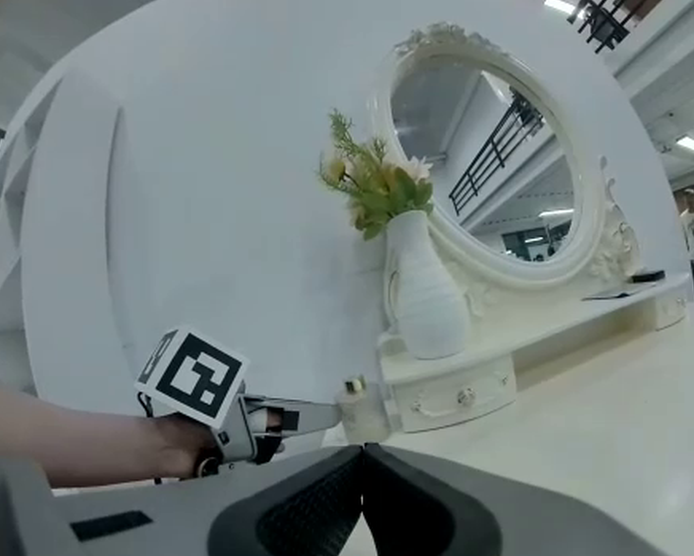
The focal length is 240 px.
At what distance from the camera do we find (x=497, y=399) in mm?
255

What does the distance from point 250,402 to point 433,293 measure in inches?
9.57

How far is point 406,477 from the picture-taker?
2.47 inches

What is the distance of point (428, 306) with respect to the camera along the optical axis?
296 millimetres

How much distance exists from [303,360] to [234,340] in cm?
15.3

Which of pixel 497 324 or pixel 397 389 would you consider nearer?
pixel 397 389

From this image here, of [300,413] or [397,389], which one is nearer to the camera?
[300,413]

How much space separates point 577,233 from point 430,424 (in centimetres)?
51.4

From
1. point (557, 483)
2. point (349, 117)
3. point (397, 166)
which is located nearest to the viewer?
point (557, 483)

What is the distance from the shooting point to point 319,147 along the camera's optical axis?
1.676 feet

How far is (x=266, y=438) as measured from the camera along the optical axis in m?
0.189

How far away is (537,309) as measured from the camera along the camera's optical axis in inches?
14.62

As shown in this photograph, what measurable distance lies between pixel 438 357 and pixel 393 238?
177mm

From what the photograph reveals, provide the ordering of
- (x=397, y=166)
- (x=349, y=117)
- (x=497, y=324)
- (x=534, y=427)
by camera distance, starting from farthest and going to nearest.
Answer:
(x=349, y=117) > (x=497, y=324) > (x=397, y=166) > (x=534, y=427)

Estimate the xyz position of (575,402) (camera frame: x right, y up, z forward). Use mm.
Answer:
(284, -141, 197)

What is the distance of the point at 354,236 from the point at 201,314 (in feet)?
1.193

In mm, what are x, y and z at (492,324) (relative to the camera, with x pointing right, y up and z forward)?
(251, -73, 367)

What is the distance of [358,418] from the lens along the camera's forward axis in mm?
279

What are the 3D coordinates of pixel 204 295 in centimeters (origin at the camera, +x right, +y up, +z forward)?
(-30.8, -2.9, 48.5)

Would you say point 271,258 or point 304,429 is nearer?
point 304,429

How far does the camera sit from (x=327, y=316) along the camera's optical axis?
461 millimetres

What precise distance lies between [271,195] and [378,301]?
0.316m

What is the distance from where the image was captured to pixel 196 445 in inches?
6.01
